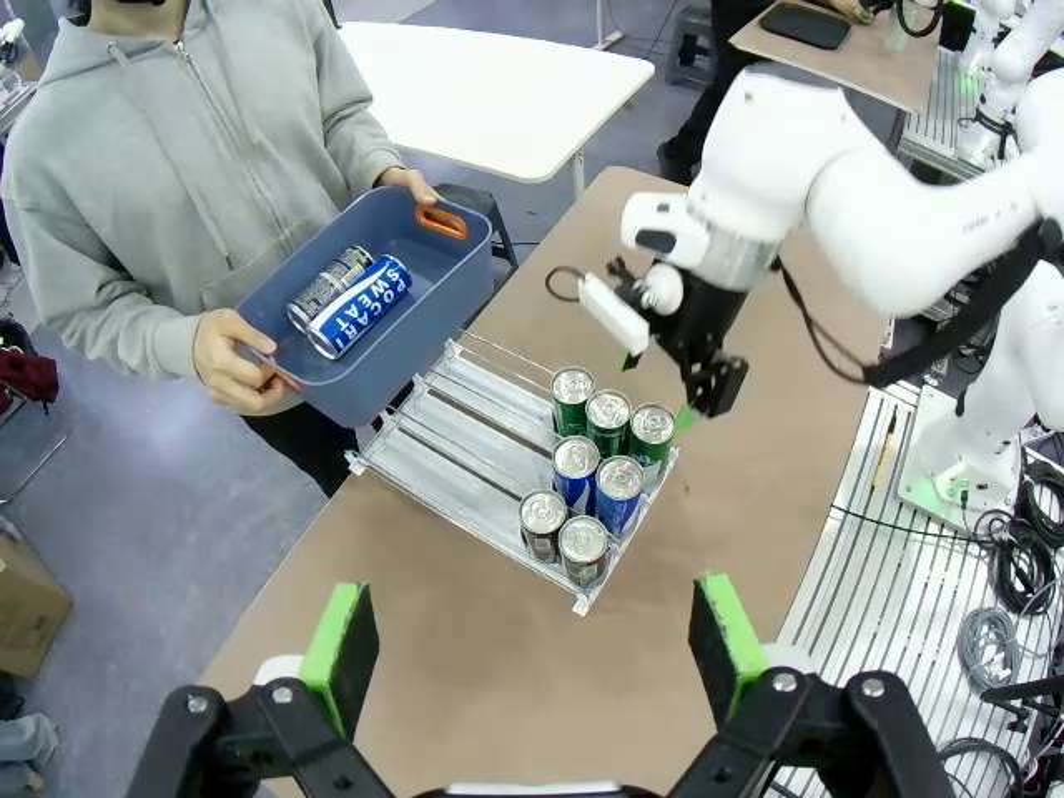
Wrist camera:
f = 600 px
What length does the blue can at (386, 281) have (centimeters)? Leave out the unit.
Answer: 14.2
